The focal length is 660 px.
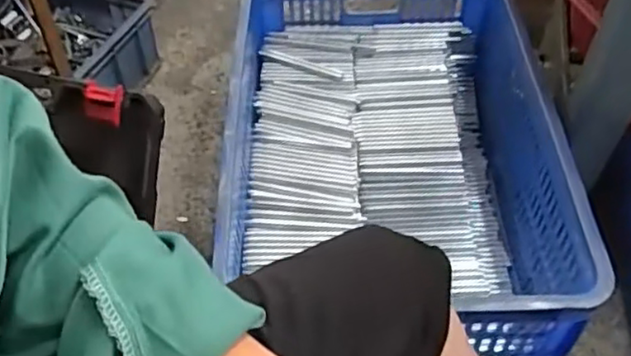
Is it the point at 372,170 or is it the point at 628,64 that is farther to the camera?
the point at 372,170

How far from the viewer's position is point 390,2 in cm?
113.5

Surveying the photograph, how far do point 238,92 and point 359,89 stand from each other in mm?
214

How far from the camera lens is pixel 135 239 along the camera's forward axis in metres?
0.330

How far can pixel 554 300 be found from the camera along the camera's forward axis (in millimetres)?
682

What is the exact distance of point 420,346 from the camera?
51.3 centimetres

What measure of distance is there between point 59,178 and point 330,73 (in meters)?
0.797

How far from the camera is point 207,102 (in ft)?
4.152

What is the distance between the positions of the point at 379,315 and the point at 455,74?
31.83 inches

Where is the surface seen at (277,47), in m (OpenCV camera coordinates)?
(-0.065, -0.219, 1.105)

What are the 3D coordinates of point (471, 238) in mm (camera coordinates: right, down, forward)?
(225, 87, 968)

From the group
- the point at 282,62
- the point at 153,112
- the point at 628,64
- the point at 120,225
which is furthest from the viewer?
the point at 282,62

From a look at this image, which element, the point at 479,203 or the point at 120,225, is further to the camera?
the point at 479,203

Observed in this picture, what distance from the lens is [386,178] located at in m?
0.966

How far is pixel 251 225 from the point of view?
87.0 cm

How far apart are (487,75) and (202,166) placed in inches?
20.78

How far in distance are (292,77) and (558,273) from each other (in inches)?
19.72

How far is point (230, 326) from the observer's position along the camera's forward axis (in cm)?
32.1

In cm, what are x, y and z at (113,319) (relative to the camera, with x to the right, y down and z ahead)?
(-8.9, 6.2, 29.3)

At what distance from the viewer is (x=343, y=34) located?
1.135 m

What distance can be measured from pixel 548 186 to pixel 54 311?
730 millimetres

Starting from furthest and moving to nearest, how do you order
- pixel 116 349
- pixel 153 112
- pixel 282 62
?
1. pixel 282 62
2. pixel 153 112
3. pixel 116 349

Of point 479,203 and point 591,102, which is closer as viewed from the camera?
point 591,102
